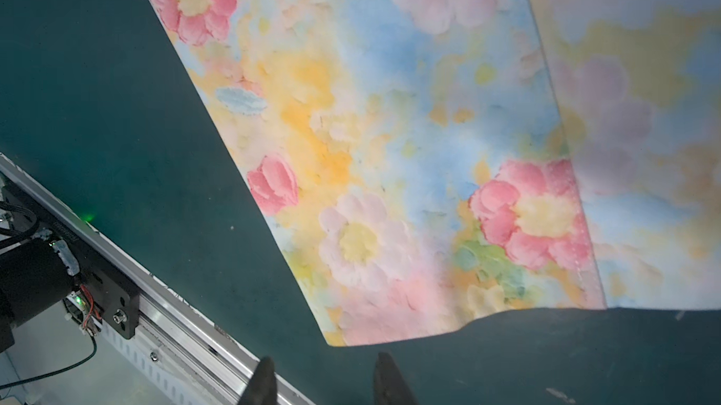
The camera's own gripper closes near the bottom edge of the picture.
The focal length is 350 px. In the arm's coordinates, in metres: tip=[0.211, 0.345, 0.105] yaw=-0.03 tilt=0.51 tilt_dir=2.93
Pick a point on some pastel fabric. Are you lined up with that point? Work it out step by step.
Pastel fabric: at (475, 174)
Where the gripper would land: (405, 224)
Offset right in the picture ≈ 0.027 m
Offset up in the picture ≈ 0.029 m
Picture right, in the arm's axes = (cos(yaw), sin(yaw)) = (cos(-0.03), sin(-0.03)) = (1.000, -0.030)
Picture up, in the arm's axes = (-sin(yaw), cos(yaw)) = (0.030, 1.000)
Move = offset right × picture right + offset up × picture up = 0.027 × (1.000, -0.030) + 0.029 × (0.030, 1.000) = (0.028, 0.028) m
New position = tip + move = (0.211, 0.345) + (0.028, 0.028) = (0.239, 0.373) m
Distance to move = √(0.028² + 0.028²) = 0.040 m
Lined up (within 0.02 m)? 0.040 ≥ 0.02, so no
